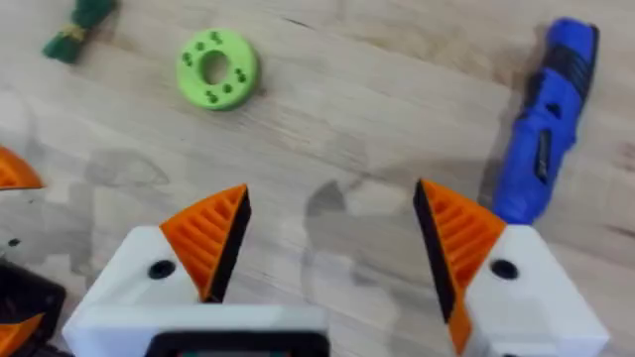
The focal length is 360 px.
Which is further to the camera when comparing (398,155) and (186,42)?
(186,42)

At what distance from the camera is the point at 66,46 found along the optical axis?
41.9cm

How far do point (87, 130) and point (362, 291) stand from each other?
1.227 feet

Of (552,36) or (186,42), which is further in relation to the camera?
(186,42)

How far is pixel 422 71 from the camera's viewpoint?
383 mm

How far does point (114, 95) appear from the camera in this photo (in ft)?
1.417

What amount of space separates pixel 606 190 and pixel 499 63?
0.537 feet

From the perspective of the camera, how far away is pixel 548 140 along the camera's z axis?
1.065 ft

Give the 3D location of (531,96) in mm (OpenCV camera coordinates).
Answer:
(197, -72, 342)

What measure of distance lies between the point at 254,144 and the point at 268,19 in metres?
0.142

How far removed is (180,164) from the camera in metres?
0.419

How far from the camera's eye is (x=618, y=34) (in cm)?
35.8

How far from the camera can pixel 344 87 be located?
15.52 inches

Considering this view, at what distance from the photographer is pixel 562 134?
0.325m

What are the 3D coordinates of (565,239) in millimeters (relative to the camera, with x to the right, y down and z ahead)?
(242, 66, 361)

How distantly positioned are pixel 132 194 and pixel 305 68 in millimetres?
250

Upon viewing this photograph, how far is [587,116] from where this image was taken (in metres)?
0.360

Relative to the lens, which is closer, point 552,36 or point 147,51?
point 552,36

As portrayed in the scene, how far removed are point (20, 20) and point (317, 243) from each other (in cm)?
46.1

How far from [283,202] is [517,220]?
232mm

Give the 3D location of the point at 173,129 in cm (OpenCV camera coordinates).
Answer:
(-17.3, -5.1, 42.1)
